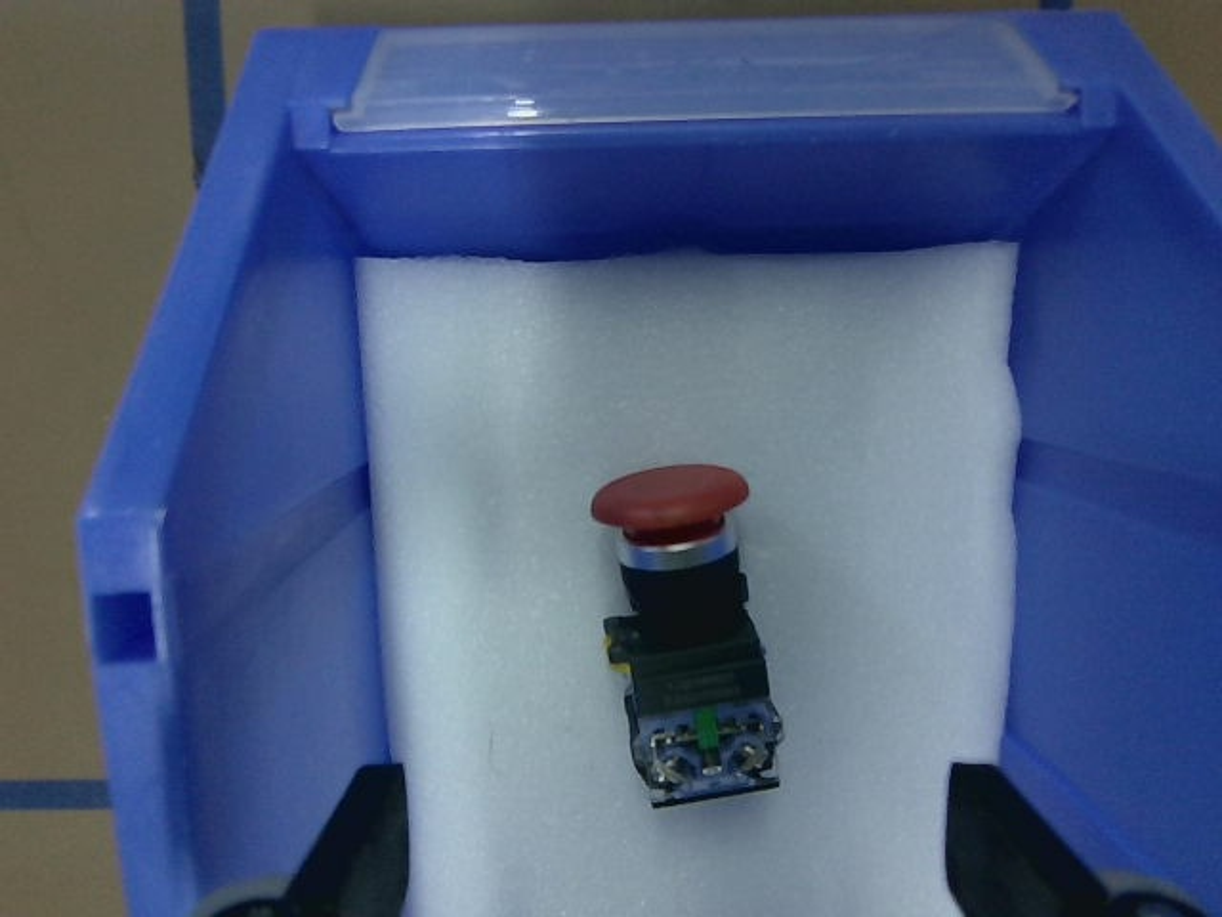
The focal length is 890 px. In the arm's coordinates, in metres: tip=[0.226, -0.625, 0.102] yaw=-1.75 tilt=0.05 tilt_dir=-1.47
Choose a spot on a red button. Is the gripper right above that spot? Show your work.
Red button: at (678, 631)
Where the gripper would land: (659, 683)
Error right in the image ≈ 0.005 m
Error up in the image ≈ 0.012 m
Image right, in the arm's axes = (cos(yaw), sin(yaw)) = (cos(-1.75), sin(-1.75)) = (-0.178, -0.984)
Image up, in the arm's axes = (-sin(yaw), cos(yaw)) = (0.984, -0.178)
Move = error right × image right + error up × image up = 0.005 × (-0.178, -0.984) + 0.012 × (0.984, -0.178) = (0.011, -0.007) m
New position = tip + move = (0.226, -0.625) + (0.011, -0.007) = (0.237, -0.632) m
Distance to move = √(0.011² + (-0.007)²) = 0.013 m
Lined up (within 0.02 m)? 0.013 < 0.02, so yes
